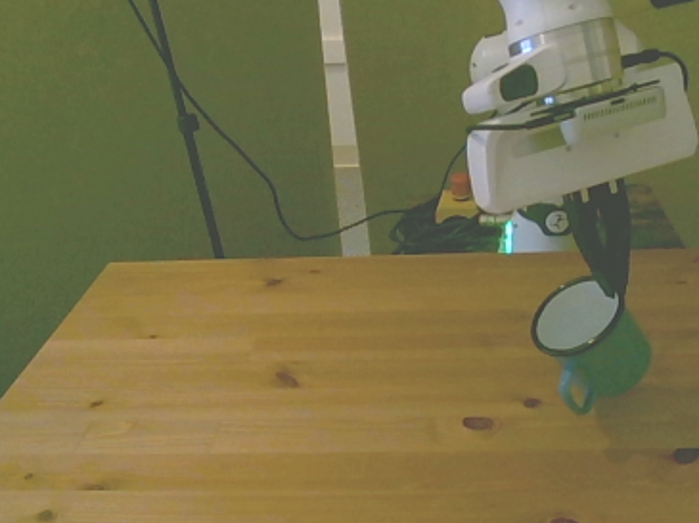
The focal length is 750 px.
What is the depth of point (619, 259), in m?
0.635
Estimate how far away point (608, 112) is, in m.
0.606
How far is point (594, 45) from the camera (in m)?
0.563
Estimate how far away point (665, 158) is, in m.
0.625
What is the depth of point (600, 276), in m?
0.651
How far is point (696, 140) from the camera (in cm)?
63.0
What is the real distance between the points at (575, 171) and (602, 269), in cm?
9.0
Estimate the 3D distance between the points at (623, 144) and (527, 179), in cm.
8.9
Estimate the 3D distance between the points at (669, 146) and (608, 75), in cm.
9.1
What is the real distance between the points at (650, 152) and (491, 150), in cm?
14.3
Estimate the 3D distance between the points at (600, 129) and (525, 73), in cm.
8.5
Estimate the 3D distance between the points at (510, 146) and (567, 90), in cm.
6.0
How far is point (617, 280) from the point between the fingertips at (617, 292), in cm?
1.7
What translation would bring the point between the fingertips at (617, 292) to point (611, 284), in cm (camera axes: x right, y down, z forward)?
-0.8, -0.6, -1.5
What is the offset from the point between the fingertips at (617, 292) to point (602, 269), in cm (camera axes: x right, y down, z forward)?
-1.6, -1.9, -1.4
